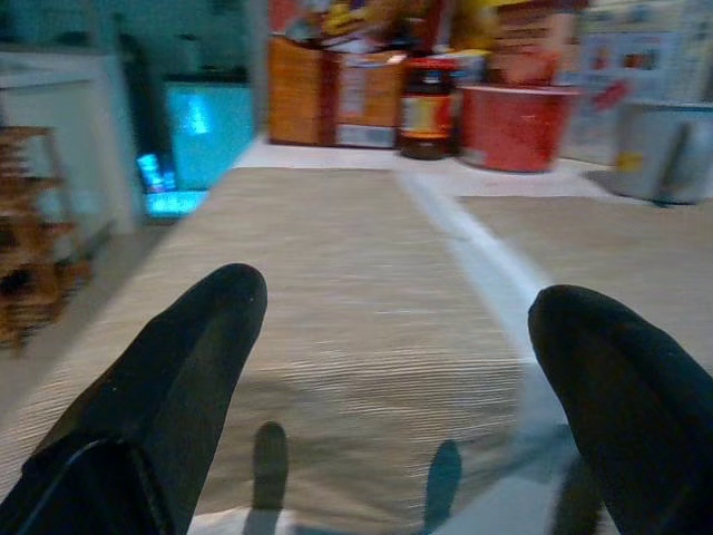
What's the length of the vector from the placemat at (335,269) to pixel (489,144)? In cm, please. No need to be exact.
Approx. 30 cm.
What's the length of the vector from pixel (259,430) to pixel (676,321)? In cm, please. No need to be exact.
Approx. 20 cm.
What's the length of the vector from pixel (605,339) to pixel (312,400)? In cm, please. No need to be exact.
Approx. 12 cm.
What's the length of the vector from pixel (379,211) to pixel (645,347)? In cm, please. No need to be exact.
Approx. 28 cm.
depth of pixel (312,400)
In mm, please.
Approx. 172 mm.
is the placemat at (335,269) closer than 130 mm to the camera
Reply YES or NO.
NO.
